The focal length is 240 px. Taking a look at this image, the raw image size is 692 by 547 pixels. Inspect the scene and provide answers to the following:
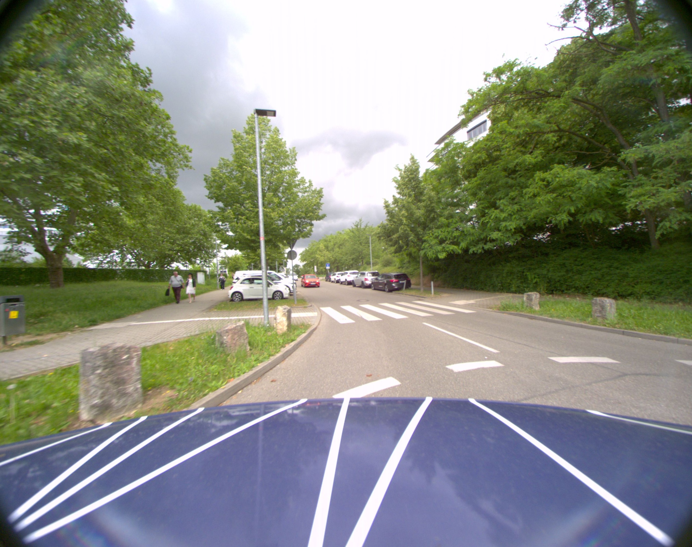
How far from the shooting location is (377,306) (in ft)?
41.0

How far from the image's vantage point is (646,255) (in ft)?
32.5

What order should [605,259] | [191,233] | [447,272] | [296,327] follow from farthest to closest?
[191,233]
[447,272]
[605,259]
[296,327]

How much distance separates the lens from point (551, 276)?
11.3 m

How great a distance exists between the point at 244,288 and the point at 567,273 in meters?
16.3

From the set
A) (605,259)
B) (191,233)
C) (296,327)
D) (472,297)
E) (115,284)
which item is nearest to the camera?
(296,327)

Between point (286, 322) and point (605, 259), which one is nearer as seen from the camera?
point (286, 322)

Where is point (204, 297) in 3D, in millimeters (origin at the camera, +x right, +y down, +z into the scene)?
(-10185, 1525, 17289)

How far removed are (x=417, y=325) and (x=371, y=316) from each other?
223 cm

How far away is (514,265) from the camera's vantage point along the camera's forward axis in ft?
42.2

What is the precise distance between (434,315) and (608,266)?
753cm

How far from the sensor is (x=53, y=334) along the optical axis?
688 centimetres

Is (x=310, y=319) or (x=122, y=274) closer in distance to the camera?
(x=310, y=319)

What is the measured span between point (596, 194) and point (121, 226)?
31153mm

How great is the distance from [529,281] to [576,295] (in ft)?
6.31

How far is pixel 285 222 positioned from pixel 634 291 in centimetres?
1410

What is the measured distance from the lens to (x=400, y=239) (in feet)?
48.7

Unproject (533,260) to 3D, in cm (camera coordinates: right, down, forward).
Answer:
(949, -79, 1243)

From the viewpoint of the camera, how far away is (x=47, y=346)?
5997mm

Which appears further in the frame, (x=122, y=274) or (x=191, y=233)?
(x=191, y=233)

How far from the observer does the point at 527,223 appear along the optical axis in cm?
1086

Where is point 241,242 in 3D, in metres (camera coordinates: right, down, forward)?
(-4.42, -1.43, 10.18)

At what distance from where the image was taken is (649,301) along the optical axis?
341 inches
